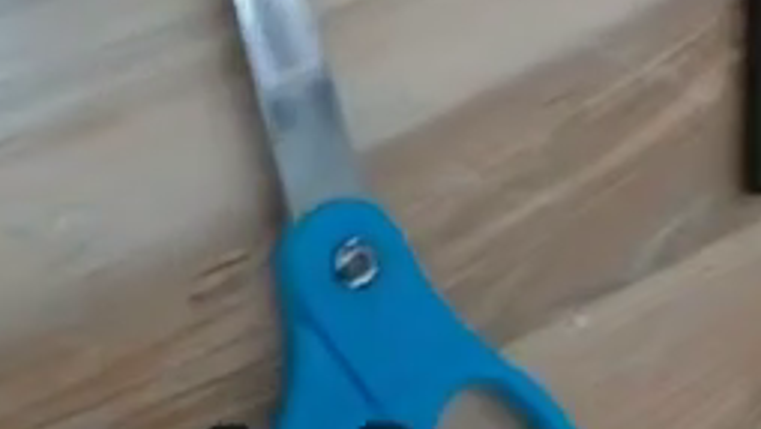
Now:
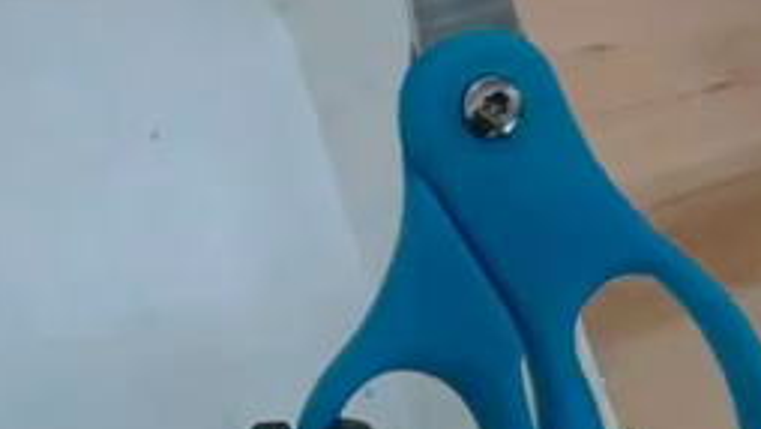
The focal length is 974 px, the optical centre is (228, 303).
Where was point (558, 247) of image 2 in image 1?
moved
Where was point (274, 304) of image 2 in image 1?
out of view
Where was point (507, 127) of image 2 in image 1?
moved
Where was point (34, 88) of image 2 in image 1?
out of view
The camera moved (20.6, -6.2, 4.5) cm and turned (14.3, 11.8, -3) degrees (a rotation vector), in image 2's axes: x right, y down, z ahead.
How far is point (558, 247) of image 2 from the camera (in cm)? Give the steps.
Same point in image 1: it moved, so can't triangulate
Depth ≈ 10.6 cm
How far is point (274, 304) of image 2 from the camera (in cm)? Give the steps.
Same point in image 1: out of view, so can't triangulate
Depth ≈ 22.2 cm
